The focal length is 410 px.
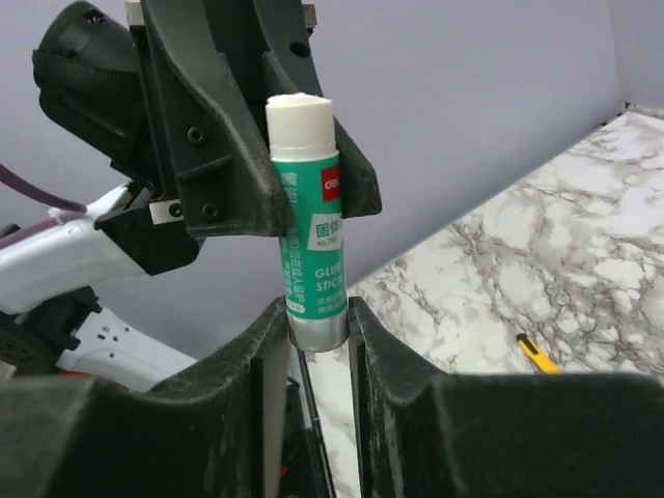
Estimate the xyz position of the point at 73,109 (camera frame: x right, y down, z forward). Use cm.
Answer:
(-15.1, -8.2, 23.2)

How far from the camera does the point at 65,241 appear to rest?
313 mm

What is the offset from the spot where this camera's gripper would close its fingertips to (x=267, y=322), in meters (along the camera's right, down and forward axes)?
(-0.014, 0.000, -0.033)

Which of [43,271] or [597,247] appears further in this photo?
[597,247]

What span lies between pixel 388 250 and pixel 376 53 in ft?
1.176

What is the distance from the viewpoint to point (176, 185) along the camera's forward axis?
0.577 ft

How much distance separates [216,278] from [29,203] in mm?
314

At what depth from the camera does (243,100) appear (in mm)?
126

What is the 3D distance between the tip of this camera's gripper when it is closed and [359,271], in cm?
67.4

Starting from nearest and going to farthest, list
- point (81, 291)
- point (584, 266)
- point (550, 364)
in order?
point (81, 291)
point (550, 364)
point (584, 266)

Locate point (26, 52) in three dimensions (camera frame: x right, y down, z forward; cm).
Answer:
(-40.3, -26.0, 52.5)

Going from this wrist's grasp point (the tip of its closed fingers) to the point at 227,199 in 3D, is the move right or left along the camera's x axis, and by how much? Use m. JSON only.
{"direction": "left", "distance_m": 0.034}

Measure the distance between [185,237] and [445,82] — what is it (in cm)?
55.0

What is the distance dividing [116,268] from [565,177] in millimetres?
678

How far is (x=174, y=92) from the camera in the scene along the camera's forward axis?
15.5 centimetres

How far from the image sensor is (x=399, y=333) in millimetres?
638

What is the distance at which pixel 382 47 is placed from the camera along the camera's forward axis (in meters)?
0.618

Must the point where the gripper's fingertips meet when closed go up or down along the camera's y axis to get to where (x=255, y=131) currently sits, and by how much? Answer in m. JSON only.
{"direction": "up", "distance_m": 0.053}

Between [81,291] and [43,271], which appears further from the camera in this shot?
[81,291]

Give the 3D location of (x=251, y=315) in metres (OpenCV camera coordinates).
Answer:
(-0.171, 0.131, 0.832)

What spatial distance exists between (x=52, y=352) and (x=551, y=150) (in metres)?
0.843

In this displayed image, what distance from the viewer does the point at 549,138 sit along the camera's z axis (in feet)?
2.490

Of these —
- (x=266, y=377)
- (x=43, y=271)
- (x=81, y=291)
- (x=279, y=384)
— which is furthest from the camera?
(x=81, y=291)

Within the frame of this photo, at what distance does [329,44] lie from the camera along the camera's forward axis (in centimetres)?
60.0

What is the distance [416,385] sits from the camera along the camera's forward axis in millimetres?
69

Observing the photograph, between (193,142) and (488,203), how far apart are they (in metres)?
0.668

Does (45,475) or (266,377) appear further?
(266,377)
